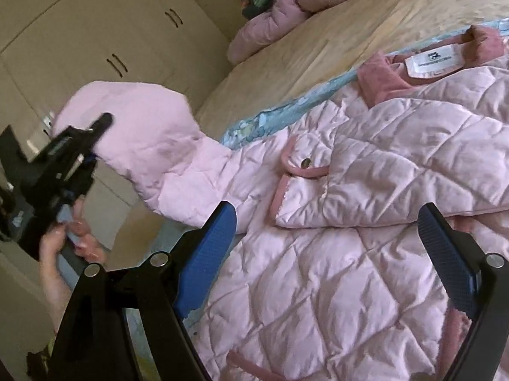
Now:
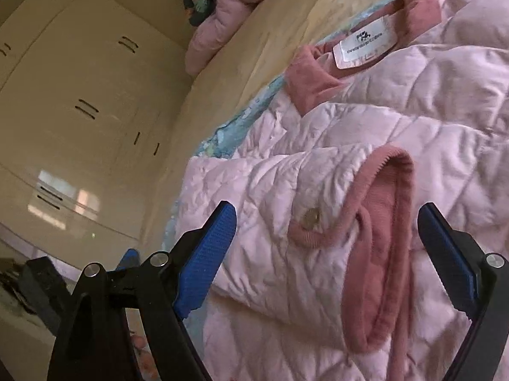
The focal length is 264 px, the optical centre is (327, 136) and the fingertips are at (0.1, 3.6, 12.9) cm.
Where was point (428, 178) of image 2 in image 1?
[493, 159]
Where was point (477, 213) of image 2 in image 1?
out of view
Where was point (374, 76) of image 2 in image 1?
[451, 81]
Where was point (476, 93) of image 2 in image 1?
out of view
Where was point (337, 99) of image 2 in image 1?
[412, 96]
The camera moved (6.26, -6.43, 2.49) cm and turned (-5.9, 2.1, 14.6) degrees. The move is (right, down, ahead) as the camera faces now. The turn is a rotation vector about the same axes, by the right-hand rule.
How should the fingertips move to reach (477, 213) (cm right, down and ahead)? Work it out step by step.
Same point in image 1: out of view, so can't triangulate
Depth ≈ 14.0 cm
Right of the camera ≈ 9.3 cm
Down from the camera ≈ 4.8 cm
From the fingertips = (right, down, depth) − fingertips = (9.3, 4.8, 14.0) − (0.1, 3.6, 12.9) = (9.2, 1.2, 1.1) cm
Between the fingers? no
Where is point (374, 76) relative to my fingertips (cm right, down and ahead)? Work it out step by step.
Same point in image 1: (451, 81)
Lens distortion: too large to triangulate
Depth ≈ 24.1 cm
Right of the camera ≈ 4.4 cm
Down from the camera ≈ -5.7 cm
From the fingertips = (right, down, depth) − fingertips = (4.4, -5.7, 24.1) − (0.1, 3.6, 12.9) = (4.3, -9.3, 11.2) cm
Between the fingers? no
